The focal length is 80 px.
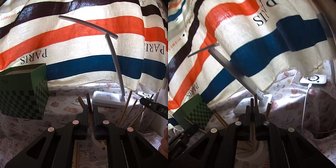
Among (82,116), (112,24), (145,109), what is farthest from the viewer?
(145,109)

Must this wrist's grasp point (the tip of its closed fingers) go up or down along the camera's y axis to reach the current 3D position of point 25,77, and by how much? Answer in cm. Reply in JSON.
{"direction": "up", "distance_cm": 5.4}

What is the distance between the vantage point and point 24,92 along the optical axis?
0.144 meters

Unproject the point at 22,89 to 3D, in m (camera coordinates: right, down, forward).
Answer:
(-0.141, 0.012, 0.140)

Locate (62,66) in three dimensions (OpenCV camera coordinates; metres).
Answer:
(-0.081, -0.066, 0.289)

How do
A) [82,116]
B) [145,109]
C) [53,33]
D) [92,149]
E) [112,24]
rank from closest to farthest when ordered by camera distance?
[82,116] < [112,24] < [92,149] < [53,33] < [145,109]

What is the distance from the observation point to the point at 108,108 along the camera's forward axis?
0.253 metres

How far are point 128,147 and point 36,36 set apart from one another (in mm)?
349

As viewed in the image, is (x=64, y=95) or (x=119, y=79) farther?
(x=64, y=95)

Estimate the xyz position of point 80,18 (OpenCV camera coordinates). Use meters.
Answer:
(-0.016, -0.239, 0.215)

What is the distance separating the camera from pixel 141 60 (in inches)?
7.55

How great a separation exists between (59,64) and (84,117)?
24.7cm

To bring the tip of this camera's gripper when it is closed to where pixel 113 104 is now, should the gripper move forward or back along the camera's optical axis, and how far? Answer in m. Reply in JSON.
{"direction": "forward", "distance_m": 0.120}

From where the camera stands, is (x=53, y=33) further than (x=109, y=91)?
No

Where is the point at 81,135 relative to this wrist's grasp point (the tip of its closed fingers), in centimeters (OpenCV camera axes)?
(-1.1, 1.1, -6.4)

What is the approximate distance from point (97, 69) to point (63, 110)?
0.632 feet

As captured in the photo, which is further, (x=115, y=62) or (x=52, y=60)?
(x=52, y=60)

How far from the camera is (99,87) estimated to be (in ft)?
1.131

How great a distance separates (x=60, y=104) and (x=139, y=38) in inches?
13.16

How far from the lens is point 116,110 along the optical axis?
0.826 feet

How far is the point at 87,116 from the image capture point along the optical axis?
0.300 ft

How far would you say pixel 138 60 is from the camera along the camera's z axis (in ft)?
0.627

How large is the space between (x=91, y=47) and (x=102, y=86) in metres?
0.172

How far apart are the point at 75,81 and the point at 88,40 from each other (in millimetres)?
163

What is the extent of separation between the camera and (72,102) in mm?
276

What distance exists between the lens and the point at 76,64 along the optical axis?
290mm

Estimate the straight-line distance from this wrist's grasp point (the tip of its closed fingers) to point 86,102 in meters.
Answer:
0.155
